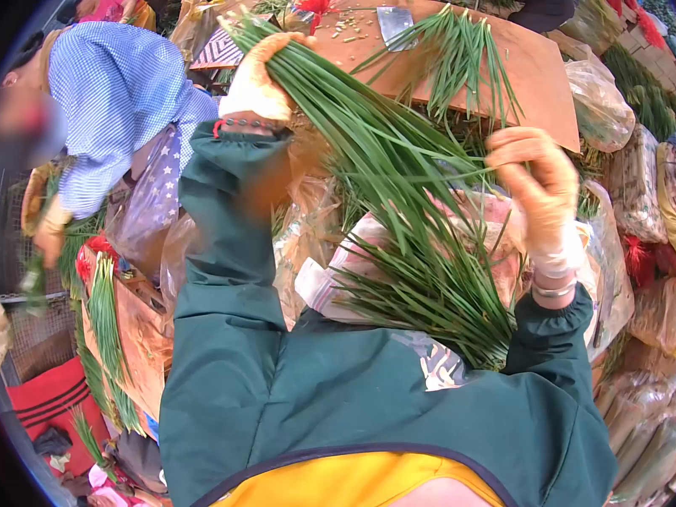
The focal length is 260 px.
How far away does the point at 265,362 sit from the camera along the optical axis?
0.753 feet

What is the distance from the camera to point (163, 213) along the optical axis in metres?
0.569

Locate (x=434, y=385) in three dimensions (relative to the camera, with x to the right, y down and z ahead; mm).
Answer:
(103, 145, 244)

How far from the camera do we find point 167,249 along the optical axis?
0.618m

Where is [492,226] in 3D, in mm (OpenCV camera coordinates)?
(250, -44, 367)

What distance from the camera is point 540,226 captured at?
0.173 m

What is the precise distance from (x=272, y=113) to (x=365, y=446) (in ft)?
0.943

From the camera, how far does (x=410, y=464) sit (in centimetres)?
12.9

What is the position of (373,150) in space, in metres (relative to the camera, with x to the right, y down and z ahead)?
(0.032, -0.099, 0.232)

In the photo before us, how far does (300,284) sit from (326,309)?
0.300ft

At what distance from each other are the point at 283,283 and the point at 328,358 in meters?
0.382

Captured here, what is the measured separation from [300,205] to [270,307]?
0.390 metres

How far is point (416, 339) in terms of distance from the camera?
29.3 cm

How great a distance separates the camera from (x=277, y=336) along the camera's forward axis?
0.293m

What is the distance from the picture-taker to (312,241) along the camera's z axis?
0.647m

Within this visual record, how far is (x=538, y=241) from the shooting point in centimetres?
18.9

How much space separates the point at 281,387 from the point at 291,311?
42.1 cm
